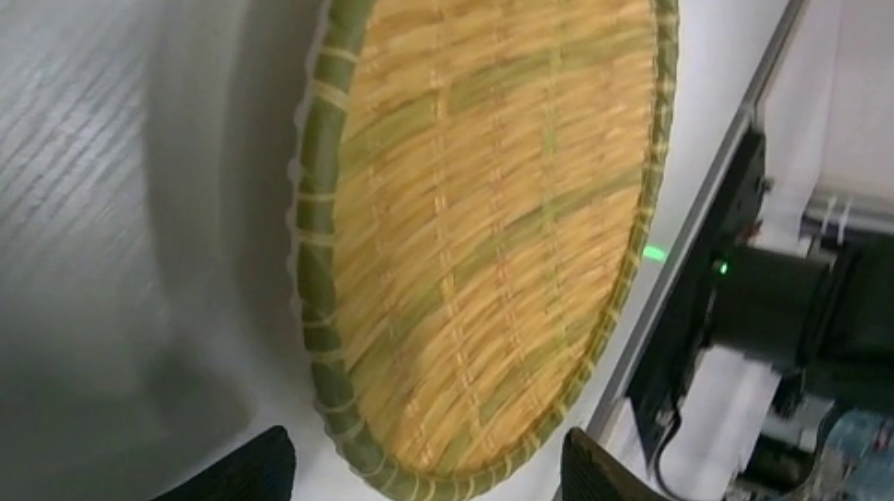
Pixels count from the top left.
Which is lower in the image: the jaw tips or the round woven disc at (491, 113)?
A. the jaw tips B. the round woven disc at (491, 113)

A. the jaw tips

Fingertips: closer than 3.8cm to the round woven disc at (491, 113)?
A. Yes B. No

B. No

